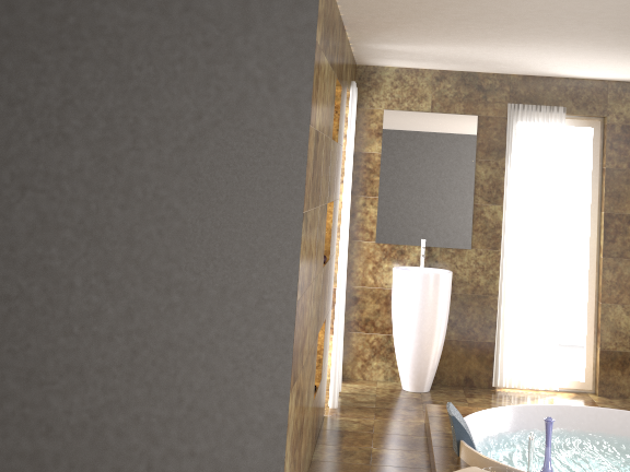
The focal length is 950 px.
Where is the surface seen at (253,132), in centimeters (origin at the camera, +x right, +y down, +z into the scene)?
(-26, -43, 394)

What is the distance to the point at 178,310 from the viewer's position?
4003mm

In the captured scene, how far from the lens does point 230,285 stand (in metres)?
3.98

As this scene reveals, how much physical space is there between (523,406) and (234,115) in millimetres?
3282

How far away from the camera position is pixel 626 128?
7.53 metres

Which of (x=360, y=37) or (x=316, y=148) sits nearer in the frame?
(x=316, y=148)

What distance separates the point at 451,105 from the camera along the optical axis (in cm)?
763

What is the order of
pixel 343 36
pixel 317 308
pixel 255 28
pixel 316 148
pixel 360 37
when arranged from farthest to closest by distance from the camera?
pixel 360 37 > pixel 343 36 > pixel 317 308 > pixel 316 148 > pixel 255 28

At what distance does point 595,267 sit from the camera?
25.3 ft

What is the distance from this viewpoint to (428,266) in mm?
7724

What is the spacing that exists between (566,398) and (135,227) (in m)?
4.63

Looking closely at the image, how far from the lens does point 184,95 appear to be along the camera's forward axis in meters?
3.95

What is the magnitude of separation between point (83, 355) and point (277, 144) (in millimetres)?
1143

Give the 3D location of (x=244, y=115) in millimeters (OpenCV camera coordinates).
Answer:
(-295, -499, 3935)

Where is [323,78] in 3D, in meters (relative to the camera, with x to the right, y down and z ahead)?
(0.03, -0.73, 4.39)

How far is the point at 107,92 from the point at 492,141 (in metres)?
4.32

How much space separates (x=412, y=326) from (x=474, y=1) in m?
3.30

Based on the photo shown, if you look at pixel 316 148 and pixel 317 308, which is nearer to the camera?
pixel 316 148

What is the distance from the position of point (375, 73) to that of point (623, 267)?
8.27 feet

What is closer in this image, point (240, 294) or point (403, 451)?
point (240, 294)

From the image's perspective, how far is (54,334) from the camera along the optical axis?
4048 millimetres

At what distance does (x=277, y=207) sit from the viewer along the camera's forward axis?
3.95m

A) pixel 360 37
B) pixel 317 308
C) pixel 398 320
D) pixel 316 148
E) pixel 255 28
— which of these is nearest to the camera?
pixel 255 28
